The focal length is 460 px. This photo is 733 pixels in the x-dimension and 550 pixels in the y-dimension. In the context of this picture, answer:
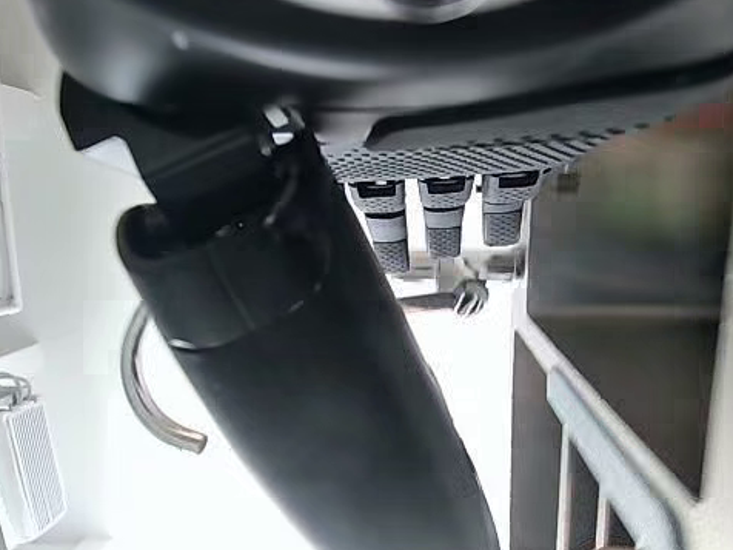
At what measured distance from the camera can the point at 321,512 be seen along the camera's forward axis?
72 millimetres

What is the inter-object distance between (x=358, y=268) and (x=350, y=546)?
48 mm

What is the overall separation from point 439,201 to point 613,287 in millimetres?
373

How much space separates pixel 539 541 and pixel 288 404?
0.618 m

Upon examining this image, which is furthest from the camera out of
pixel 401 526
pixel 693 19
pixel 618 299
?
pixel 618 299

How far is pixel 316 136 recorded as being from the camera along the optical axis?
61 mm

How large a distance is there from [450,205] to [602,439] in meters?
0.244

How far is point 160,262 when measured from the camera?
0.056m

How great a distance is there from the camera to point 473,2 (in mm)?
45

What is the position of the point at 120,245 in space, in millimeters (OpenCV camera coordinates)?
(-31, -4, 59)

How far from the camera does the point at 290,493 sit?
7.1 cm

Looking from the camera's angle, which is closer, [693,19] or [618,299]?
[693,19]

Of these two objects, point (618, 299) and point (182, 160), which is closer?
point (182, 160)

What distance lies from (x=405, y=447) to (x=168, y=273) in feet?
0.135

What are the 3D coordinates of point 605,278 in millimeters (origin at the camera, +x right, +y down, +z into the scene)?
(233, 3, 448)

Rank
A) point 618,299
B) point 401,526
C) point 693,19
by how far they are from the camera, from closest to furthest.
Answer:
1. point 693,19
2. point 401,526
3. point 618,299

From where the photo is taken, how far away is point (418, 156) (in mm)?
78

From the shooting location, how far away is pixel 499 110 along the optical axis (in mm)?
57

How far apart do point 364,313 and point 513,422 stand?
20.89 inches

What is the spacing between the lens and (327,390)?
63mm

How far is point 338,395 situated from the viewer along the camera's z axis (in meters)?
0.064

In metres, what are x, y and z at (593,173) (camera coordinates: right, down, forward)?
(0.214, -0.096, 0.437)
